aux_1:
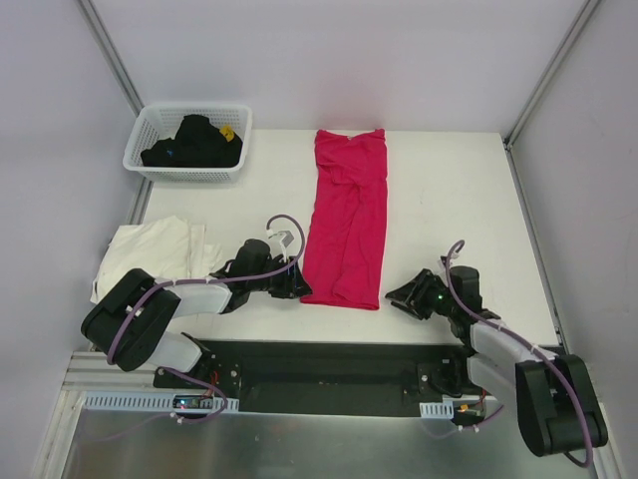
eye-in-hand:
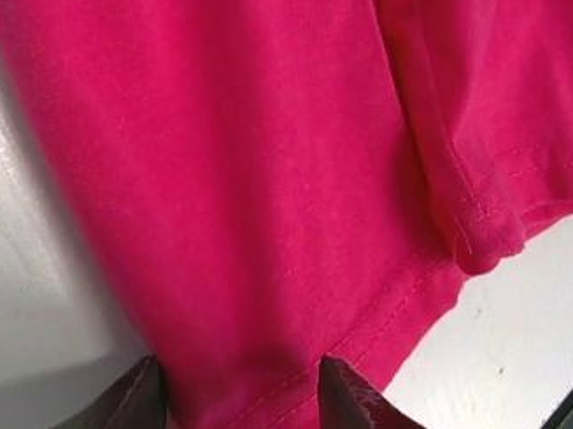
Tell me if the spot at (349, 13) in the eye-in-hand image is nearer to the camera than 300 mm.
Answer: yes
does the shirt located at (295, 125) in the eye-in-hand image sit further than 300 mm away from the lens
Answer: no
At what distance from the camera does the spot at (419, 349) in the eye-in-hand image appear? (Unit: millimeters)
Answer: 212 mm from the camera.
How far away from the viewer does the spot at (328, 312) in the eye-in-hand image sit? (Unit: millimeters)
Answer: About 159 mm from the camera.
